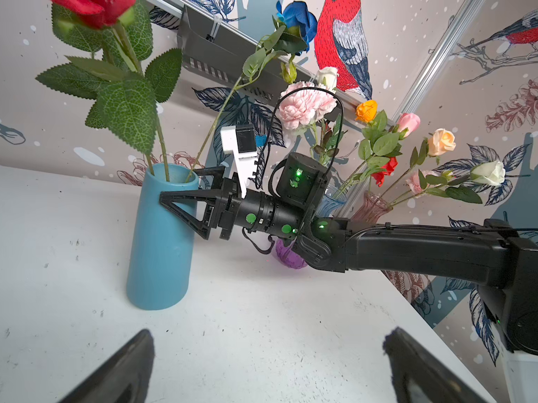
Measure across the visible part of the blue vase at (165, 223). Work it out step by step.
Actual size ≈ 22.1 cm
Endpoints: (154, 309), (173, 164)
Size in the image = √((173 − 154)² + (309 − 164)²) = 146 px
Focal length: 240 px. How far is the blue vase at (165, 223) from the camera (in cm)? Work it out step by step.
Distance from the camera = focal length × actual size ÷ size in the image = 240 × 22.1 ÷ 146 = 36.3 cm
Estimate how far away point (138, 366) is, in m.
0.084
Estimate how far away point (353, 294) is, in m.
0.673
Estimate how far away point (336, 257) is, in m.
0.338
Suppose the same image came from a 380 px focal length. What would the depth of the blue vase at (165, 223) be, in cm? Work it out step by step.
Distance from the camera = focal length × actual size ÷ size in the image = 380 × 22.1 ÷ 146 = 57.5 cm
